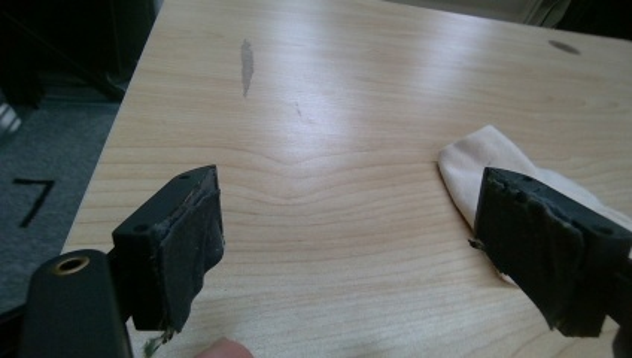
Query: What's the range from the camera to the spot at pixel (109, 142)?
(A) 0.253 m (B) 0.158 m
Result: B
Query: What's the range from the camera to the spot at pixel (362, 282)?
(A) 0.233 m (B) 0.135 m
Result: B
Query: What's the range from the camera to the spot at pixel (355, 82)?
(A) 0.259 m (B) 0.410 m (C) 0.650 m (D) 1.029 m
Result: A
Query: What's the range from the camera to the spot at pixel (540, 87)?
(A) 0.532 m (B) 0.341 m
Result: B
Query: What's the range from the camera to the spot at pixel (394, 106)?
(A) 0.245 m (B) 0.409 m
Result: A
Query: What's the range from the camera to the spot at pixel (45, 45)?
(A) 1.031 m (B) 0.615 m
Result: A
